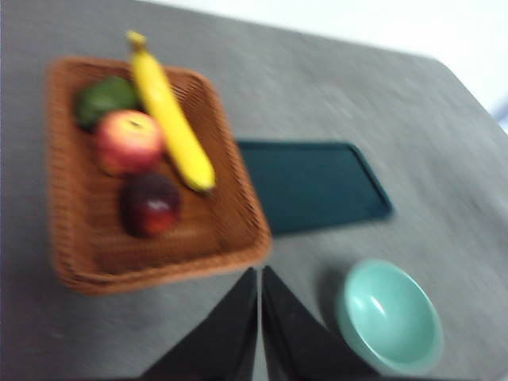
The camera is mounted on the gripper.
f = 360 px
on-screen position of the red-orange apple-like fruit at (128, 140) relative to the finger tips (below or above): above
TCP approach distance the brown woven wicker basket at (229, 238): 25 cm
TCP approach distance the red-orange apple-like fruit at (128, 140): 26 cm
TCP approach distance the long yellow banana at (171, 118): 33 cm
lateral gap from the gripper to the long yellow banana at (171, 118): 11 cm to the left
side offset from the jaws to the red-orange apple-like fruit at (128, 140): 14 cm to the left
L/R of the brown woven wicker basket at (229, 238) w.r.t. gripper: left
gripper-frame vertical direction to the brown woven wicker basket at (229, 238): down
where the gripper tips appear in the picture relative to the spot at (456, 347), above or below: above
